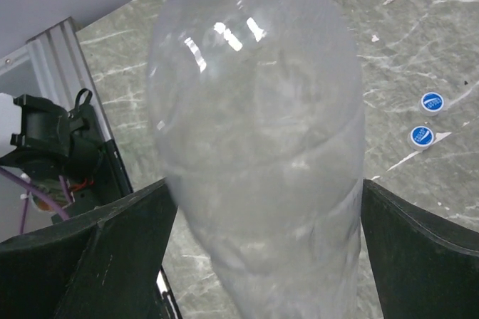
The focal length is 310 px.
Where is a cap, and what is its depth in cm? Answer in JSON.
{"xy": [420, 139], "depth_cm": 40.6}
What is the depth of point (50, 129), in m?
0.370
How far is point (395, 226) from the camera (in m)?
0.102
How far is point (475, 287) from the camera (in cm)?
6.2
